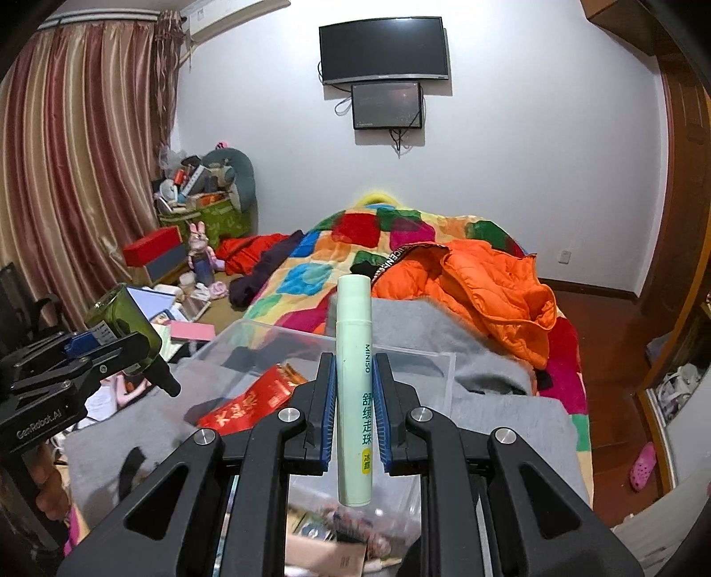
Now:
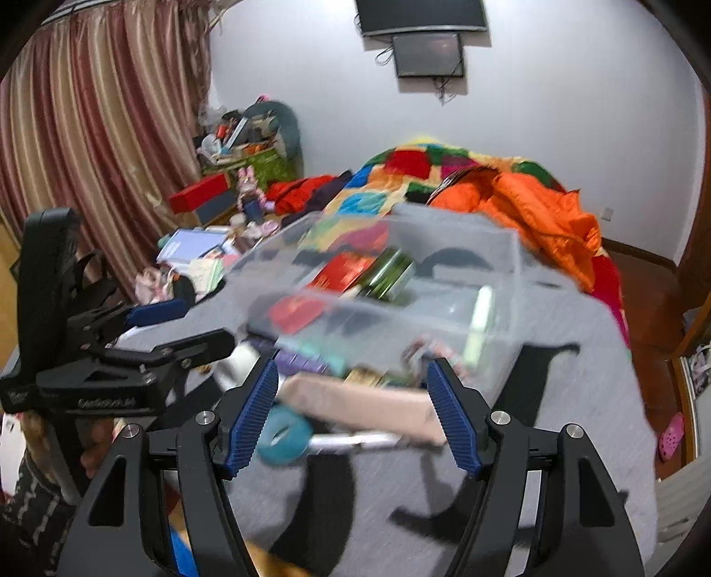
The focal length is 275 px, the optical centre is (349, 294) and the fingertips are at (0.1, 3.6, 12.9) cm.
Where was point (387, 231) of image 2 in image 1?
[319, 343]
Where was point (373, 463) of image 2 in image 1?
out of view
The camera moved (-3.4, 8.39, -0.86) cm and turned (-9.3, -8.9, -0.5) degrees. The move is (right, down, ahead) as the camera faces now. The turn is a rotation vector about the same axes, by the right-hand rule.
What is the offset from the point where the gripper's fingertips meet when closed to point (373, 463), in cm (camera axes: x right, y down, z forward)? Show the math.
Same point in image 1: out of view, so can't triangulate
Depth ≈ 15.4 cm
Right of the camera ≈ 1.5 cm
Down from the camera ≈ 11.0 cm
From the fingertips = (right, down, depth) − fingertips = (1.5, 11.0, 15.4) − (0.1, 3.6, 12.9) = (1.4, 7.4, 2.5) cm
Between the fingers? no
